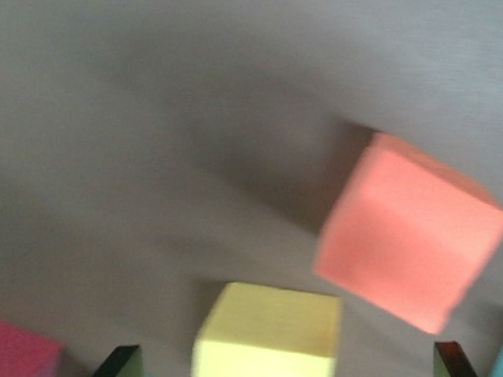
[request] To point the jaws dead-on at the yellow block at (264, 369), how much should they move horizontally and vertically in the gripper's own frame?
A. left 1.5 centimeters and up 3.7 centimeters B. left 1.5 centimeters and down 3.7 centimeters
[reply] B. left 1.5 centimeters and down 3.7 centimeters
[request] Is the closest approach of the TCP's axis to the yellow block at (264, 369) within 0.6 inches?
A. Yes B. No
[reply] B. No
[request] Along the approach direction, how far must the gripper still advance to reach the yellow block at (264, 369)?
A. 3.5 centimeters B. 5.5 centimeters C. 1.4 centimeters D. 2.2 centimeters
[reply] B. 5.5 centimeters
